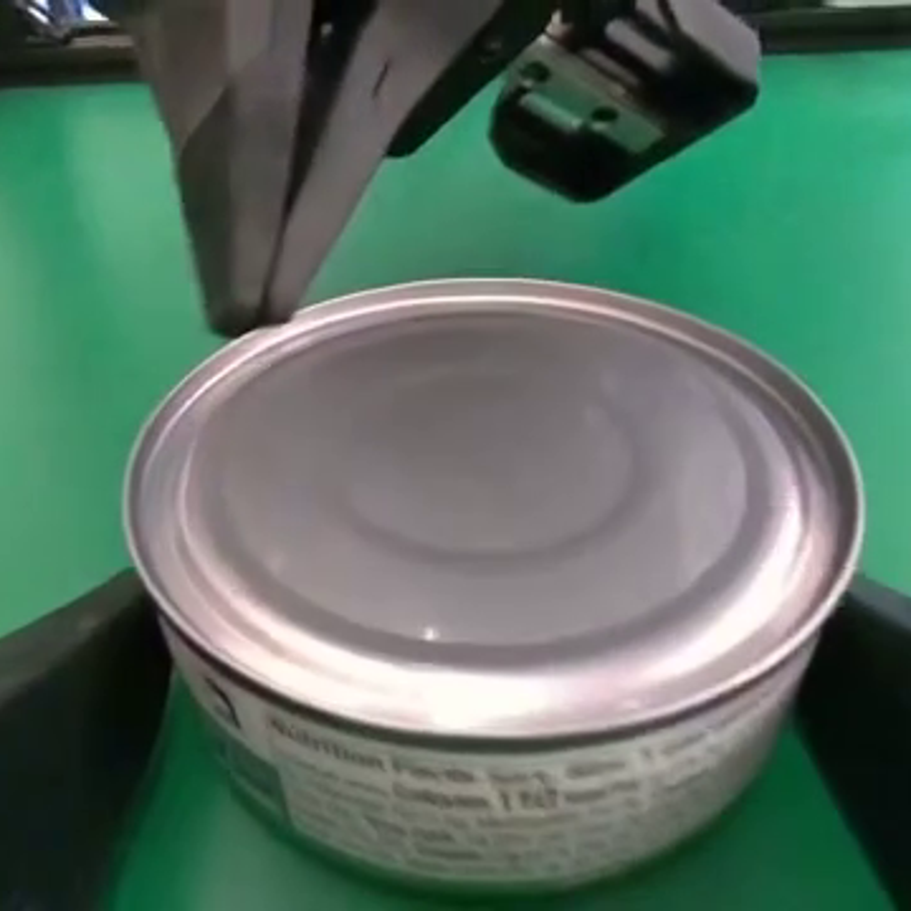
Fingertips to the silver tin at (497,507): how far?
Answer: 16 mm.
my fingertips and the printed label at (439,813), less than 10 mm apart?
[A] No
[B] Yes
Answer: [A]
